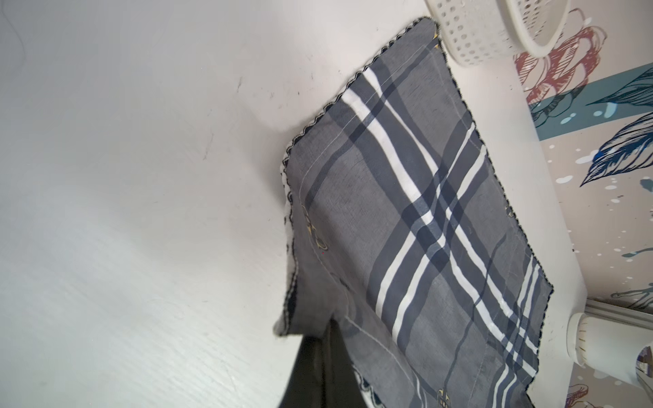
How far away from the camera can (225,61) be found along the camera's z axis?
0.171m

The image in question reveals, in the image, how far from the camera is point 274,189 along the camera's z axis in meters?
0.189

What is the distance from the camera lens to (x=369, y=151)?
23.1 centimetres

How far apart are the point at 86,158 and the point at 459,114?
39.6cm

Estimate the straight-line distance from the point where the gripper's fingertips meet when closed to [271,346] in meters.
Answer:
0.118

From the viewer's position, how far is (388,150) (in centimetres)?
24.4

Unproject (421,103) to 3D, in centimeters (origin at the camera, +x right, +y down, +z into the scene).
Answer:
(12.1, -11.2, 28.2)

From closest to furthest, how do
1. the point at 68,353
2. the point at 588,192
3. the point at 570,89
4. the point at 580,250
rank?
the point at 68,353, the point at 570,89, the point at 588,192, the point at 580,250

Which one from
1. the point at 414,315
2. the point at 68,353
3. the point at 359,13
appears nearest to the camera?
the point at 68,353

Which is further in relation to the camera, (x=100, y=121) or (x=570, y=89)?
(x=570, y=89)

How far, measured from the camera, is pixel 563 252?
0.561 metres

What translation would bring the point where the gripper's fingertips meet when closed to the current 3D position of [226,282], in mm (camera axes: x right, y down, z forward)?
(-72, 7, 74)

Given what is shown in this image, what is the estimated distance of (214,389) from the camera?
0.539 ft

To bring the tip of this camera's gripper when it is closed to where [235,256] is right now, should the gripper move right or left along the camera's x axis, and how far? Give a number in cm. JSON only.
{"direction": "left", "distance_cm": 6.7}

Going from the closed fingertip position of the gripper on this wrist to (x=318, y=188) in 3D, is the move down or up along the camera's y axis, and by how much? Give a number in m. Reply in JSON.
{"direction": "up", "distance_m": 0.060}

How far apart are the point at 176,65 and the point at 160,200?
0.086 meters

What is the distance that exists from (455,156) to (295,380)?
334 millimetres

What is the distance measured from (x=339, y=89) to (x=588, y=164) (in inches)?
23.55

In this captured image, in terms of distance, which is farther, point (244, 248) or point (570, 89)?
point (570, 89)

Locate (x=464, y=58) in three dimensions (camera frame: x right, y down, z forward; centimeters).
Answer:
(19.1, -17.9, 30.8)

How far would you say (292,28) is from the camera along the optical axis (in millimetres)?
200

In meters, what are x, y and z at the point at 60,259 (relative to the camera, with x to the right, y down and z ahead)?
(-0.145, 0.031, 0.126)

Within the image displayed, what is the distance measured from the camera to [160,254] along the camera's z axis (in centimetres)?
14.9

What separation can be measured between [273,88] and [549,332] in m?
0.723

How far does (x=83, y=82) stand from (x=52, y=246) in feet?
0.291

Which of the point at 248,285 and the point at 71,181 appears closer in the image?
the point at 71,181

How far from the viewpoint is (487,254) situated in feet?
1.182
